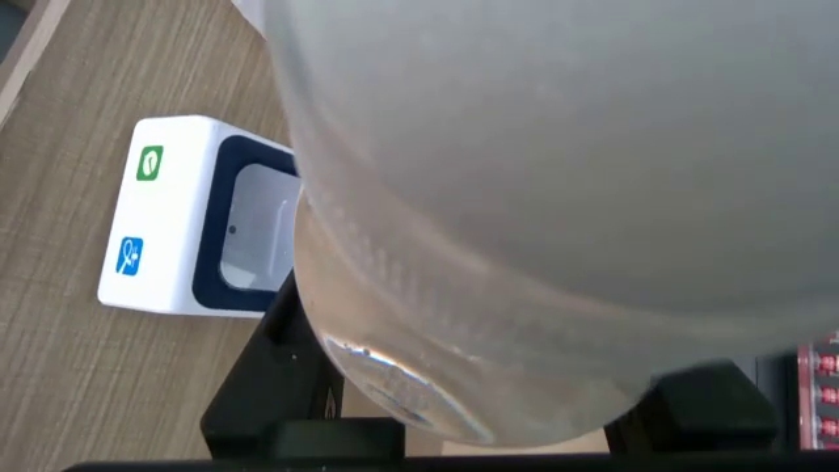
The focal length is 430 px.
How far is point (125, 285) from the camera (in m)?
0.190
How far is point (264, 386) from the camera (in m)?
0.075
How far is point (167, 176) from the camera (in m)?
0.188
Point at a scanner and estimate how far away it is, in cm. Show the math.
Location: (195, 223)
Opposite edges: (187, 313), (225, 123)
Size in the image = √((225 - 187)² + (313 - 123)²) = 194 px
Real size ≈ 8.7 cm
Depth = focal length · real size / size in the image = 430 · 8.7 / 194 = 19.3 cm
